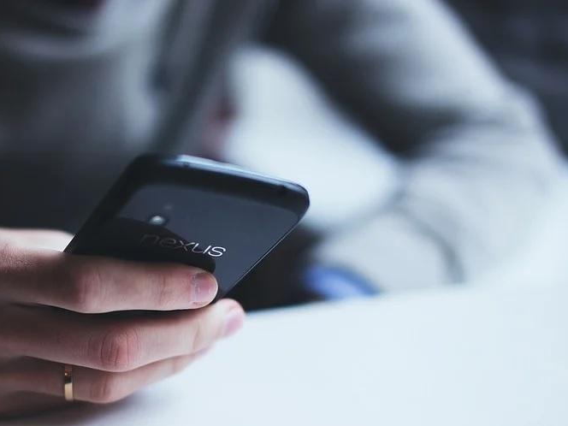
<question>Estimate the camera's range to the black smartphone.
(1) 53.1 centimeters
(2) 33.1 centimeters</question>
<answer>(2)</answer>
